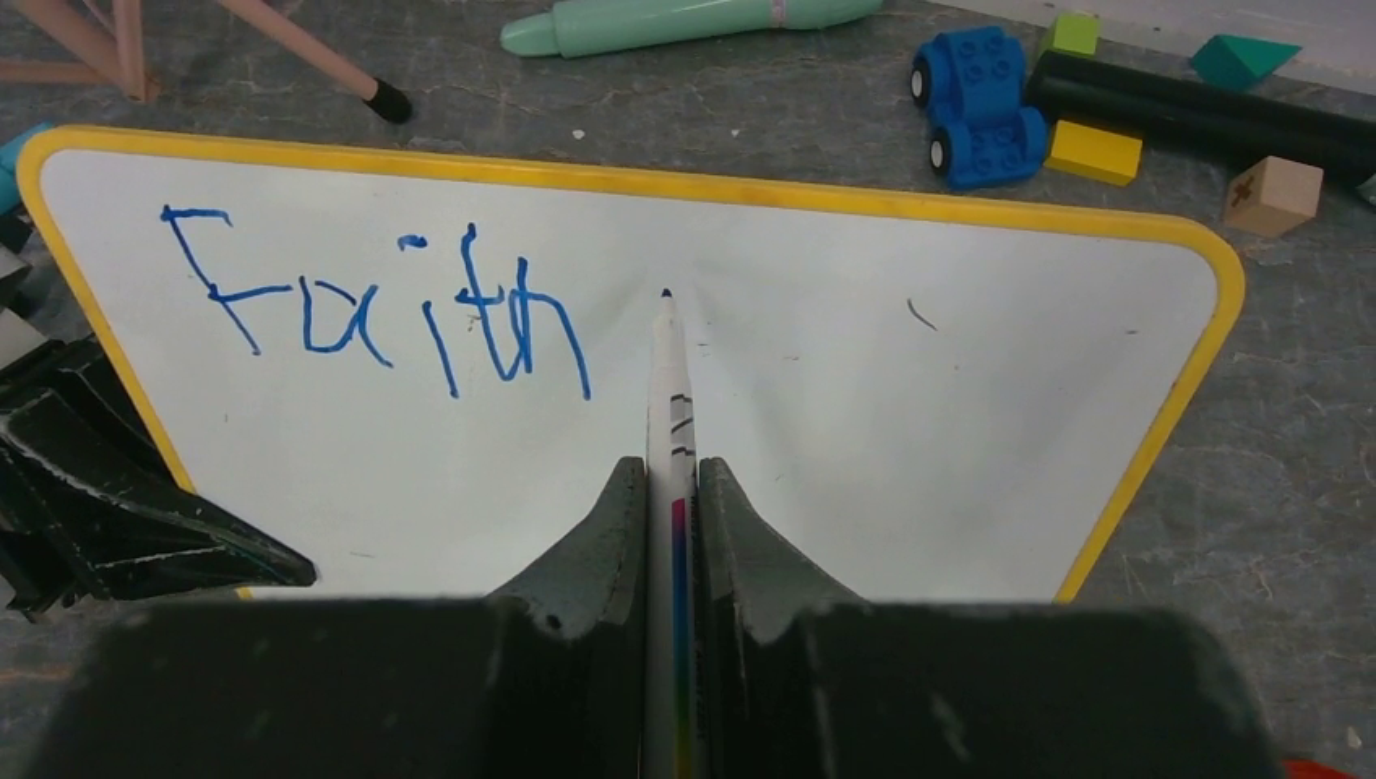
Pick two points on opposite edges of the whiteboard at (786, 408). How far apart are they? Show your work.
Real span ≈ 35.0 cm
Edges: (112, 357), (1164, 437)
Apparent span = √((1164 - 112)² + (437 - 357)²) = 1055 px
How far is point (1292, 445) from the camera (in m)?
0.384
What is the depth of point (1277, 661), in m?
0.362
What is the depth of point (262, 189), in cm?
19.9
